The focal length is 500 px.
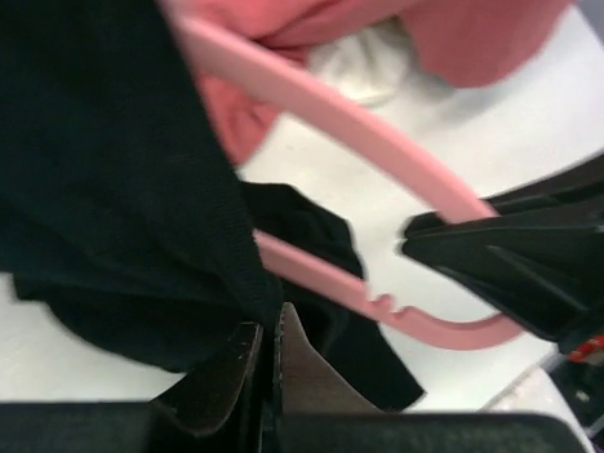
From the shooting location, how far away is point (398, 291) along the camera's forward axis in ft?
1.704

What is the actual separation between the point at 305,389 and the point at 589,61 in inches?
28.87

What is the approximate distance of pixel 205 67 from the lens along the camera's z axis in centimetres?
18.8

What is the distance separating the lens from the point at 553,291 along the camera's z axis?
0.707ft

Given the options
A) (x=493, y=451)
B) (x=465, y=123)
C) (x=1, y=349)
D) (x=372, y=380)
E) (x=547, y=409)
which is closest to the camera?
(x=493, y=451)

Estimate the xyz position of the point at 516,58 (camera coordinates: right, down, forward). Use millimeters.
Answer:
(212, -165, 505)

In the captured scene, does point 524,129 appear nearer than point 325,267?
No

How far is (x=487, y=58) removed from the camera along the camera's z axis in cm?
50.6

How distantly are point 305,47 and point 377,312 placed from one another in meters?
0.340

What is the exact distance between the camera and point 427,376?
0.501m

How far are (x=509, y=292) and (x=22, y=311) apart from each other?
0.397m

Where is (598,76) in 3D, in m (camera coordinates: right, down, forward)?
(0.385, -0.194, 0.662)

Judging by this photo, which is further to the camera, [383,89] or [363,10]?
[383,89]

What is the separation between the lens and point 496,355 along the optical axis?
525 millimetres

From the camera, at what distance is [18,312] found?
0.430 m

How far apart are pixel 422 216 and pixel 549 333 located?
0.078 m

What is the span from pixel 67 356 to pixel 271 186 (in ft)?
0.804

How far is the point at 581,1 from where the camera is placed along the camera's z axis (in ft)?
2.312

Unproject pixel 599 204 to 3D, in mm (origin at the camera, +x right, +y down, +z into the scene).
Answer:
(116, -8, 197)

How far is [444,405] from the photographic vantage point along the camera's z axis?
49.8 cm

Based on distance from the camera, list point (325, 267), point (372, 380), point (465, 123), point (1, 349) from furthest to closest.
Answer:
point (465, 123) > point (372, 380) > point (1, 349) > point (325, 267)

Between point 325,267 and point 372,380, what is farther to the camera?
point 372,380

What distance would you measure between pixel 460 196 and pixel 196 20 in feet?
0.406
